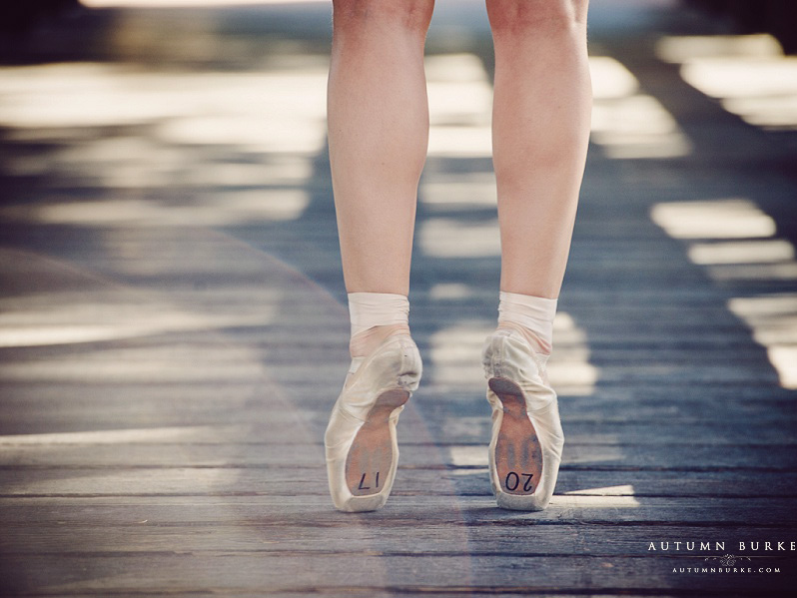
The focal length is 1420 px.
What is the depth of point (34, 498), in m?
1.71
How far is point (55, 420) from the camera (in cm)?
198.1
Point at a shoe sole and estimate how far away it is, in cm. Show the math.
Pixel: (515, 442)
Opposite edges: (506, 378), (523, 495)
Size in pixels = sqrt((523 - 506)**2 + (495 - 378)**2) = 118 px
True size ~ 13.9 cm
Distance from the camera = focal length * true size / size in pixels = 1420 * 13.9 / 118 = 167.3 cm
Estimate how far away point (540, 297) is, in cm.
168.9
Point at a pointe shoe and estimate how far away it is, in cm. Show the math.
Pixel: (521, 422)
Opposite edges: (507, 328), (531, 510)
Size in pixels = sqrt((531 - 507)**2 + (510 - 328)**2) = 184 px
True size ~ 21.6 cm
Distance from the camera = focal length * true size / size in pixels = 1420 * 21.6 / 184 = 166.7 cm
